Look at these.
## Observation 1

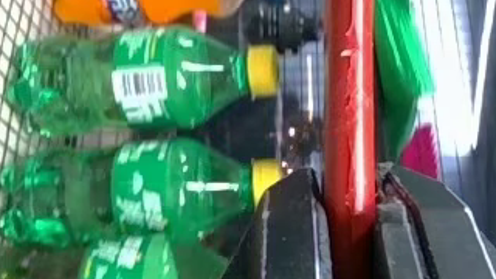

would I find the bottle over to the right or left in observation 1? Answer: Left
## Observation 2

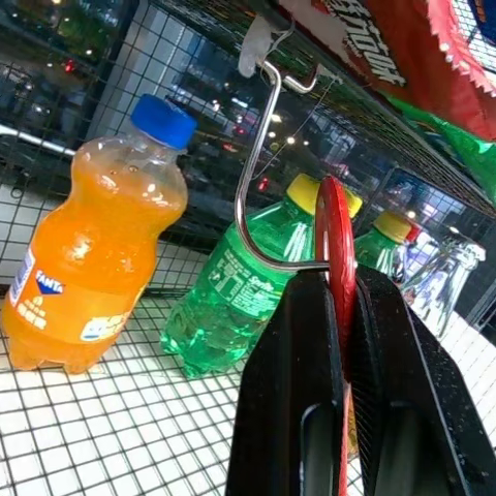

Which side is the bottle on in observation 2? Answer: Left
